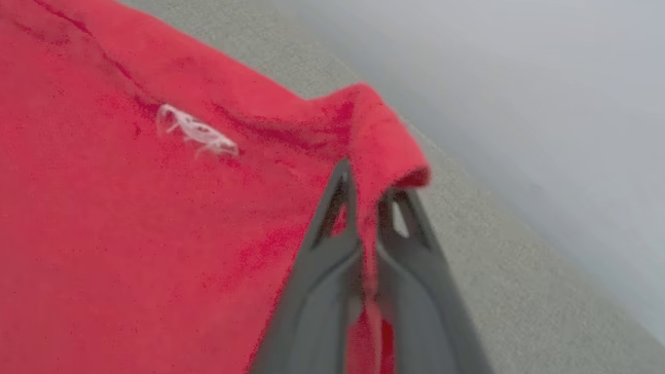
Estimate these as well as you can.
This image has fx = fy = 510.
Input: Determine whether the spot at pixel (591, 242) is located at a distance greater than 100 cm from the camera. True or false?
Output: False
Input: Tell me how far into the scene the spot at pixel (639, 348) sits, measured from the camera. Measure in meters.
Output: 0.395 m
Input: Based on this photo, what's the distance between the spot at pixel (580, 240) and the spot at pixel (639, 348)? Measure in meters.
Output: 0.186 m
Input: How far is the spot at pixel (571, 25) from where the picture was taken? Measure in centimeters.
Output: 42.3 cm
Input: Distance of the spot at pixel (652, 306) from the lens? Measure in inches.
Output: 21.8 in
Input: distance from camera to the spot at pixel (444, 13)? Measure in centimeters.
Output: 49.7 cm
